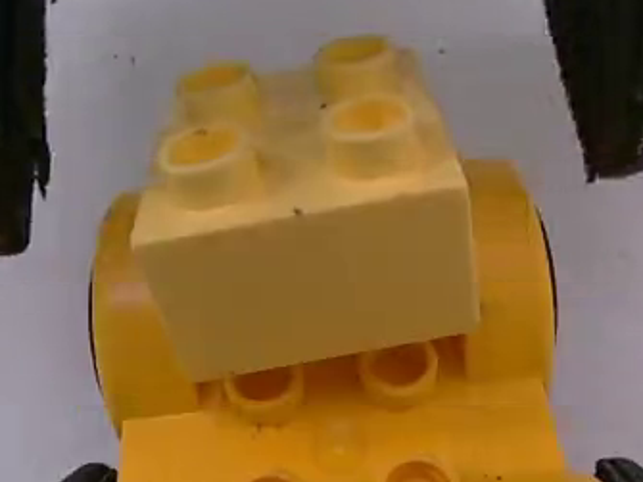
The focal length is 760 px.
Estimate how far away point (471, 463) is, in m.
0.087
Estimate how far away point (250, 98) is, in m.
0.088
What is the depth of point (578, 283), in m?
0.123
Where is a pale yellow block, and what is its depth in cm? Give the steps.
Position in the image: (321, 289)
Edges: (131, 236), (467, 174)
Span in the image = sqrt((467 - 131)^2 + (236 - 174)^2) = 342 px
True span ≈ 3.4 cm
Distance = focal length * true span / span in the image = 760 * 3.4 / 342 = 7.6 cm
